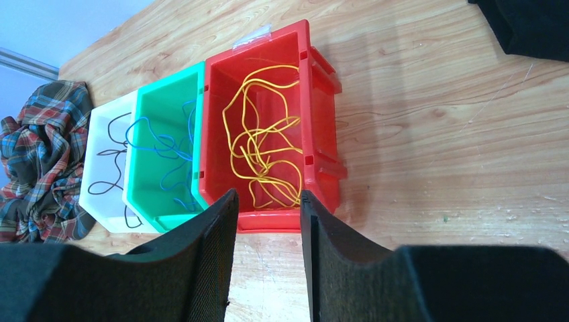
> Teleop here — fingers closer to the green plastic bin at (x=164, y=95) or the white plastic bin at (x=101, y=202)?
The green plastic bin.
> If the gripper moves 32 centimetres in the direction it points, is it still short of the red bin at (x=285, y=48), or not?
No.
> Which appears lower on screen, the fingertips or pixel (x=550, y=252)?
Pixel (x=550, y=252).
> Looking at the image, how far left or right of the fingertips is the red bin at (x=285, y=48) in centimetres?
Right 0.9 centimetres.
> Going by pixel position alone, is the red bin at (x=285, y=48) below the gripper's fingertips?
No.
